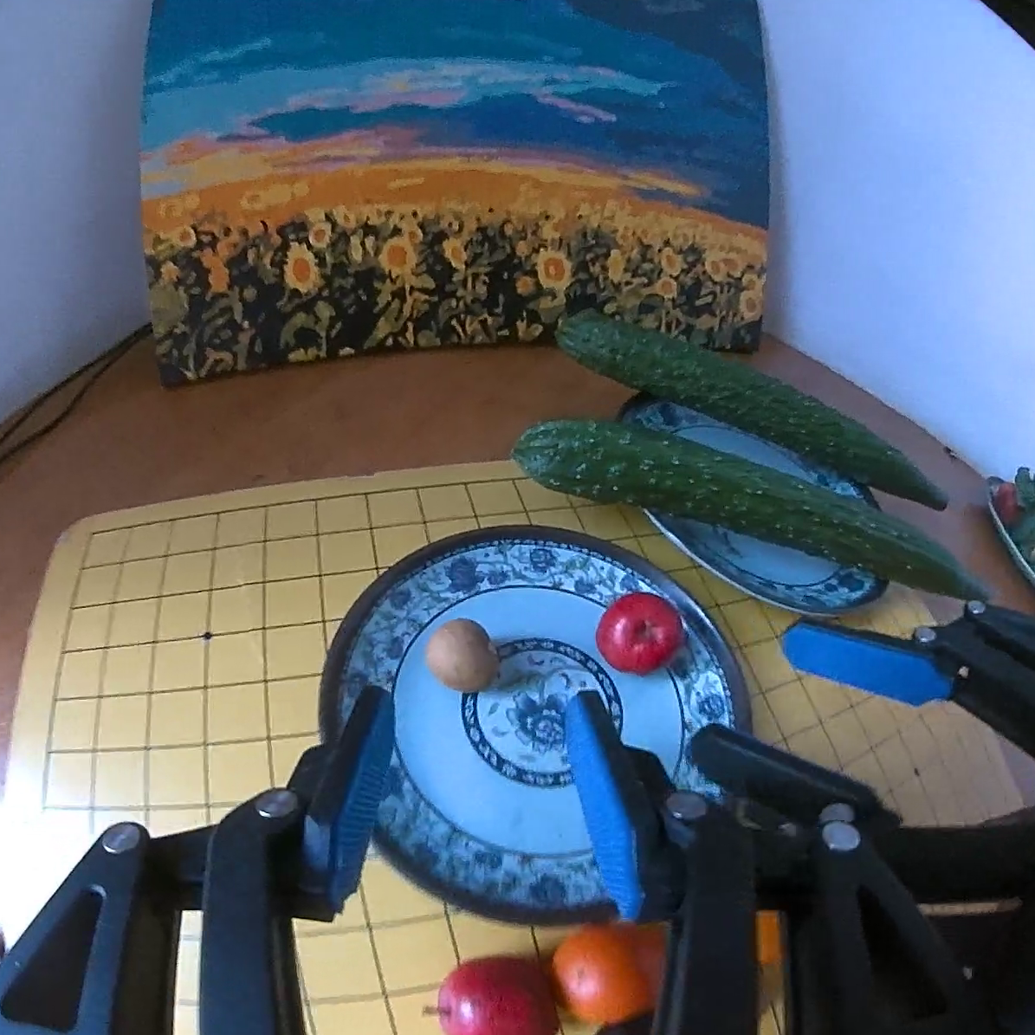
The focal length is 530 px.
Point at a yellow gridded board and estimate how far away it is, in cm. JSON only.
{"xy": [149, 719], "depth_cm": 16.1}
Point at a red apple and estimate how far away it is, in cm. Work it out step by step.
Pixel: (639, 633)
Edges: (609, 663), (669, 603)
Size in pixels = √((669 - 609)² + (663 - 603)²) = 85 px
Real size ≈ 2.9 cm
Distance = focal length × real size / size in pixels = 530 × 2.9 / 85 = 18.1 cm
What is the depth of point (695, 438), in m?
0.292
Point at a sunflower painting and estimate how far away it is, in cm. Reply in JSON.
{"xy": [375, 160], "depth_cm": 25.8}
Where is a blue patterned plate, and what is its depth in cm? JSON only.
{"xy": [481, 821], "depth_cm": 15.1}
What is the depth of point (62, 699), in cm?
15.8
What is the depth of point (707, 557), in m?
0.214
